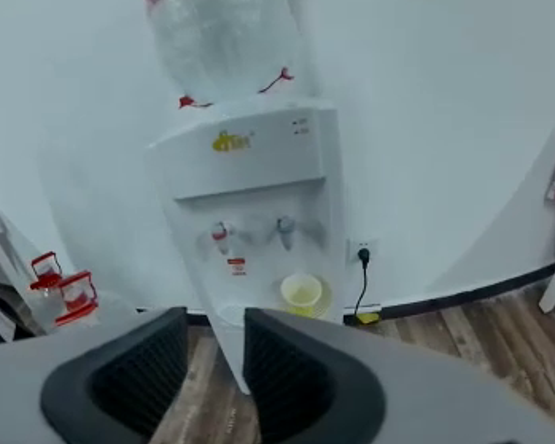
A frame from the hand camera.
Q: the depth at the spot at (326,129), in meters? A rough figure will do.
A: roughly 0.30 meters
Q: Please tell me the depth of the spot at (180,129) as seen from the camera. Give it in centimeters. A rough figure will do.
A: roughly 31 centimeters
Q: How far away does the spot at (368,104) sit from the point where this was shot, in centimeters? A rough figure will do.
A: roughly 53 centimeters
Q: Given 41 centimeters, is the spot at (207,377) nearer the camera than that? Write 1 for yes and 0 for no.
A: 0
